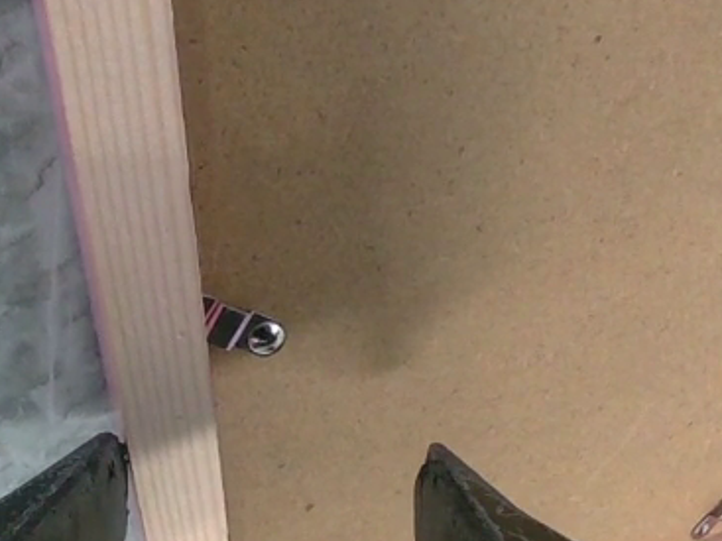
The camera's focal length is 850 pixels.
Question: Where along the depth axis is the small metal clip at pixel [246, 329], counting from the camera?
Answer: 14.8 centimeters.

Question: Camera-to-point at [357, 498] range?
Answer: 18.1 centimeters.

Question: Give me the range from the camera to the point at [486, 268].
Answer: 16.5 centimeters.

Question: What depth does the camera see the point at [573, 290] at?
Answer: 17.7 centimeters.

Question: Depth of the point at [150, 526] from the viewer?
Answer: 14.8 centimeters.

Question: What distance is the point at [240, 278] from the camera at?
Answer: 14.3 centimeters.

